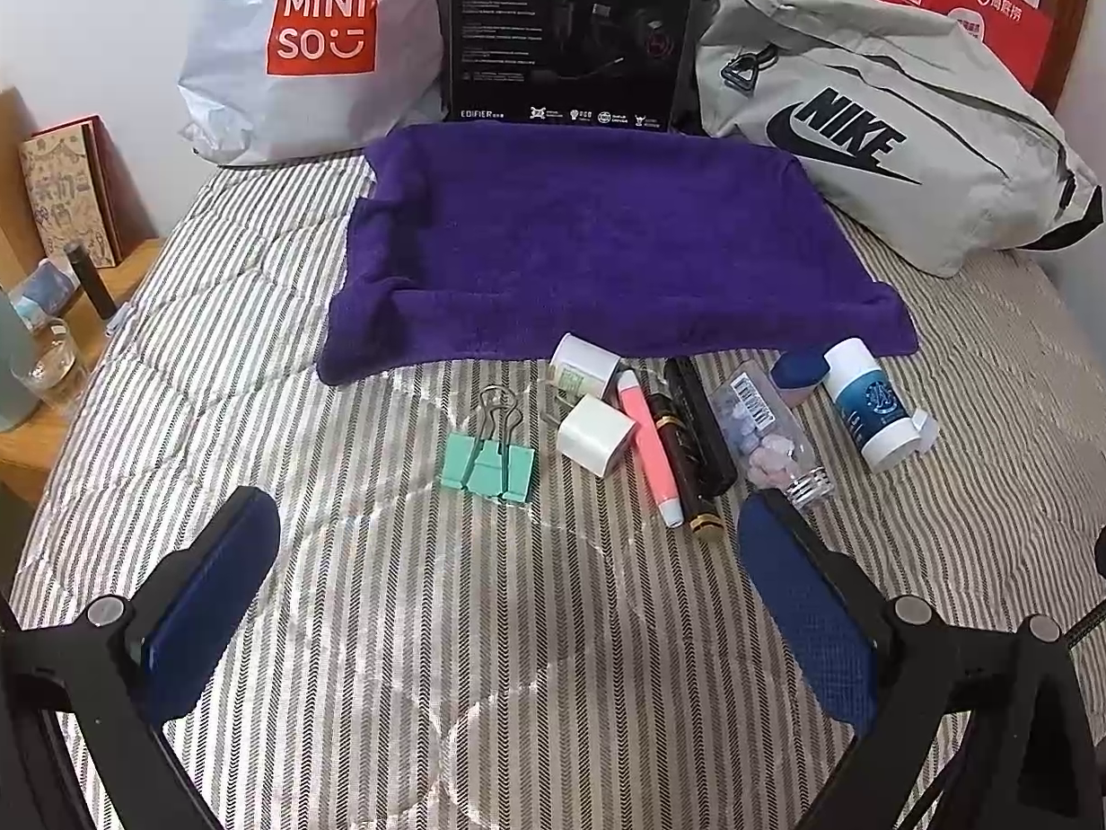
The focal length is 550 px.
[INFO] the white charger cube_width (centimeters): 3.2
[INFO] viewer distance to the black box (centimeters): 40.6
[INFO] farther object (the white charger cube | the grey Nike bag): grey Nike bag
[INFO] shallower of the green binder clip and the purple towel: green binder clip
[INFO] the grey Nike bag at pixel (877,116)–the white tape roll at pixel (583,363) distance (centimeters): 33.5
